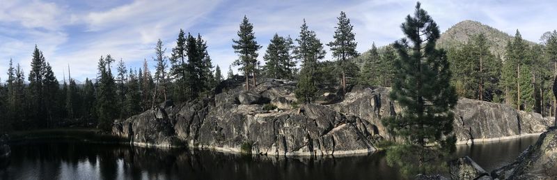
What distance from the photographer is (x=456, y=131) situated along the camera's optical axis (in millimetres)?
62906

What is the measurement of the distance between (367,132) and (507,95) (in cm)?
4180

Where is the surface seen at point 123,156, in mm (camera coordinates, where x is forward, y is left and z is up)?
(63562, 29523, -12672)

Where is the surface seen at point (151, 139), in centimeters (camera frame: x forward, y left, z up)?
(7400, 2819, -1105)

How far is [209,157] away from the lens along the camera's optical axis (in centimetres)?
5897

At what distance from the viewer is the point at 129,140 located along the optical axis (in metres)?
78.6

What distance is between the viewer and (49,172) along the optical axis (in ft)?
163

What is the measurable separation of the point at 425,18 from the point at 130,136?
2756 inches

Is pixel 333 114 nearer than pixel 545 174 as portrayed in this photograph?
No

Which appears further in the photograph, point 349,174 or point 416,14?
point 349,174

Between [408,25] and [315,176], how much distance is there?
21360mm

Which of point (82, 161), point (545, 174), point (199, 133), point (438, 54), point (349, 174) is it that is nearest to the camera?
point (545, 174)

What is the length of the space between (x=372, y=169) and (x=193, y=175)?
2430 centimetres

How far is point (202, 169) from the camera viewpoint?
4919cm

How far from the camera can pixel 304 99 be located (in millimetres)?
62281

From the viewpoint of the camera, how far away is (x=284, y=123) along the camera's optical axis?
58.4 m

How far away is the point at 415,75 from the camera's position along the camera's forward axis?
30891 millimetres

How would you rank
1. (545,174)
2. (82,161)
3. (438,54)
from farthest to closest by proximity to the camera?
(82,161) > (438,54) > (545,174)

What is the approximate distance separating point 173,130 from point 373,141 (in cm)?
4259

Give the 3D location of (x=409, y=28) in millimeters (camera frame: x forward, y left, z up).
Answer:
(31844, -12531, 5883)

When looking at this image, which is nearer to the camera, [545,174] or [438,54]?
[545,174]

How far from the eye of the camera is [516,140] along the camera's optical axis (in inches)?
2474

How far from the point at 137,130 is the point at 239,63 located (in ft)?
93.8
